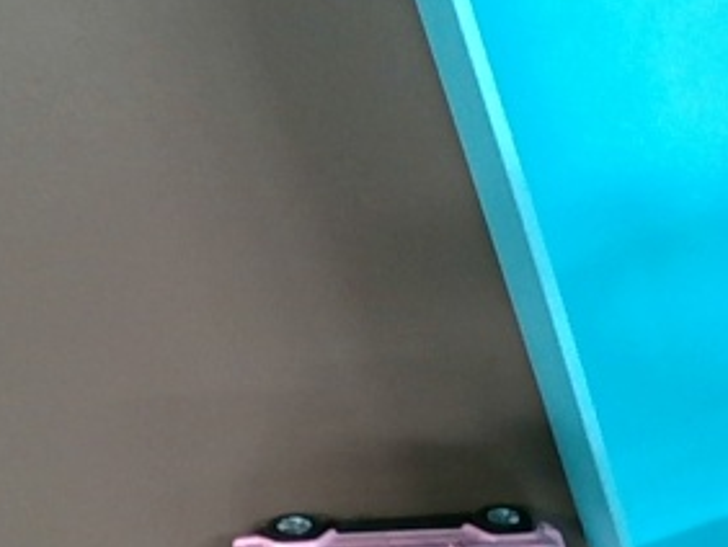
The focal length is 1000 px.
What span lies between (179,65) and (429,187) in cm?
9.4

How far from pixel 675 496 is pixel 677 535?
0.051ft

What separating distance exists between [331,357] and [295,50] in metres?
0.11

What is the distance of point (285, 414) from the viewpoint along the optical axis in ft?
1.20

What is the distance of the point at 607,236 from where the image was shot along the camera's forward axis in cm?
36.6

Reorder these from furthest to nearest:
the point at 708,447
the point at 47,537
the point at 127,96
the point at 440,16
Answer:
the point at 708,447 → the point at 47,537 → the point at 127,96 → the point at 440,16

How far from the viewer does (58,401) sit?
35.4 cm

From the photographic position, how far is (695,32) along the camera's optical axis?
0.36 m

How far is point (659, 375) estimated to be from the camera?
37.9 centimetres

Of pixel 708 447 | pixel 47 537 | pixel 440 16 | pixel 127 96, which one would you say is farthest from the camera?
pixel 708 447

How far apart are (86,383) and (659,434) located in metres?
0.22

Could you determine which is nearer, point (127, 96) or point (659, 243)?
point (127, 96)

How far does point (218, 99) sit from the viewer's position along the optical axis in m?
0.34

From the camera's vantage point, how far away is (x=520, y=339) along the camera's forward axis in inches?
14.64

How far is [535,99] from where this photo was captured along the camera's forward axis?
1.160 feet

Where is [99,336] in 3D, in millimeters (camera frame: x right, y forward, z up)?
(-95, 351, -23)

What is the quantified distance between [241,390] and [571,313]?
12.3cm

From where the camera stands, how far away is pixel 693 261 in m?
0.37

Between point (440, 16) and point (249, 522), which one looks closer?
point (440, 16)

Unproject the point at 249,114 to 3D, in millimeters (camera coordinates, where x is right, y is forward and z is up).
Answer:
(-39, 343, 52)

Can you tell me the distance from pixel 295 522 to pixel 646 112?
0.629ft

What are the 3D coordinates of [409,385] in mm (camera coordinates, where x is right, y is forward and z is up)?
(16, 371, -42)

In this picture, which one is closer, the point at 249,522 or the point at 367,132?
the point at 367,132
